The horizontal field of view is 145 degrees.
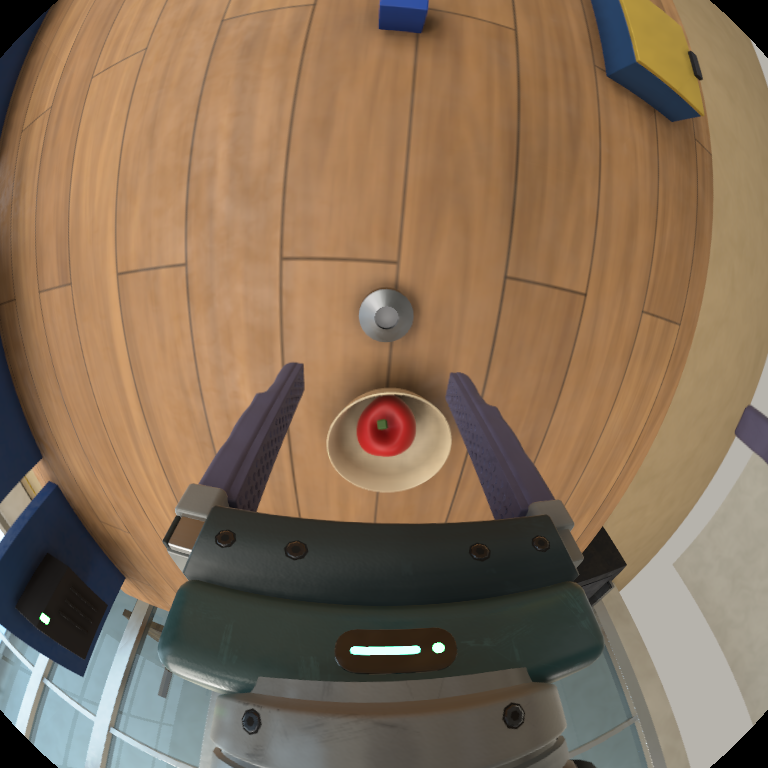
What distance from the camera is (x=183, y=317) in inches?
12.90

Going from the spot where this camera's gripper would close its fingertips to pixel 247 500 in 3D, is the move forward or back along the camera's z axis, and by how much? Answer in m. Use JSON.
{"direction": "back", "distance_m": 0.087}

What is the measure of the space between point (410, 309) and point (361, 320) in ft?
0.18

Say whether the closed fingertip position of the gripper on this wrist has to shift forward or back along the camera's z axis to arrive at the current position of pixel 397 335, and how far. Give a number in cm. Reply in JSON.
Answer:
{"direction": "forward", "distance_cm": 16.4}

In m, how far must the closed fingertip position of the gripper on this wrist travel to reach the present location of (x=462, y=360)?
0.23

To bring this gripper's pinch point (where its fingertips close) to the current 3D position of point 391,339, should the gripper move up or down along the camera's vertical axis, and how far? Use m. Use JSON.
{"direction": "up", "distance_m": 0.048}

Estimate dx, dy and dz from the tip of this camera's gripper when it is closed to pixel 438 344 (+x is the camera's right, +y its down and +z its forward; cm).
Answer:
(7.0, -4.6, 19.2)

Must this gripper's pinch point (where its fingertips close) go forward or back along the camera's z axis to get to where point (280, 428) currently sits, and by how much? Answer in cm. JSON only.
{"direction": "back", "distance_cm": 4.9}

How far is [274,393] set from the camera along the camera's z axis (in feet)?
0.41

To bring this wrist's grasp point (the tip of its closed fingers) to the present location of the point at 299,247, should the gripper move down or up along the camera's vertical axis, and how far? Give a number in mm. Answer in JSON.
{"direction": "up", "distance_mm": 149}

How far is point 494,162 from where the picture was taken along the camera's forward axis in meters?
0.27

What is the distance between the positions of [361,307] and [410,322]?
5.6 cm

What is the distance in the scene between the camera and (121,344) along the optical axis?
0.33 meters

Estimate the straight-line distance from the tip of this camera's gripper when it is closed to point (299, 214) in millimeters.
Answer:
236

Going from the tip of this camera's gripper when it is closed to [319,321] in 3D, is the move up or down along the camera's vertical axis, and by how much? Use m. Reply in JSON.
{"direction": "up", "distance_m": 0.071}

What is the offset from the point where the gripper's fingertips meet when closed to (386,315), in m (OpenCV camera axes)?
(0.007, -0.073, 0.156)

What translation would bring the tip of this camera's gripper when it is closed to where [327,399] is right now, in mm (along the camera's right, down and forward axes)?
(-69, 22, 218)

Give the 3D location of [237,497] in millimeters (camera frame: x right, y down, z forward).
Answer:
(-41, 32, 74)

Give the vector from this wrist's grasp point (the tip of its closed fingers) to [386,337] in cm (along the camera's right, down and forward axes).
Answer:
(0.7, -5.0, 16.4)

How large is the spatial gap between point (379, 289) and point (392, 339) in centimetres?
5.7
